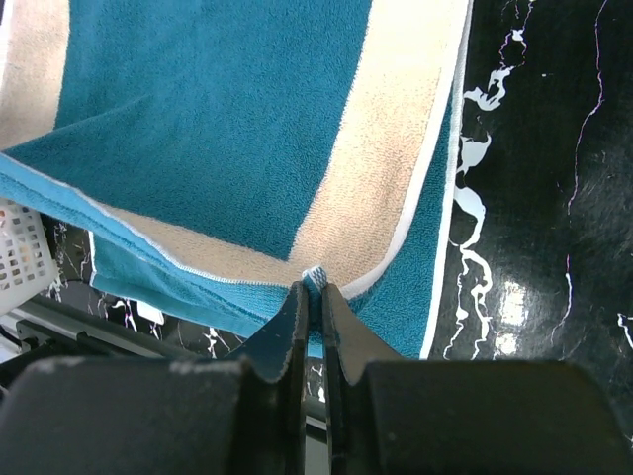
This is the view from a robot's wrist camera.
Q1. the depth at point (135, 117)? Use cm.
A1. approx. 28.0 cm

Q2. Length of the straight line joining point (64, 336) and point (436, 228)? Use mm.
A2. approx. 479 mm

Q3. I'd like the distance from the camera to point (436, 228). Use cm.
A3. approx. 22.9 cm

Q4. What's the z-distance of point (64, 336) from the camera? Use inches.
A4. approx. 18.9 in

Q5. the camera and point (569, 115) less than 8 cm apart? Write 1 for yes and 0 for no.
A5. 0

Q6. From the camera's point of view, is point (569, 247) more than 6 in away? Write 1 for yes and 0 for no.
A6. 1

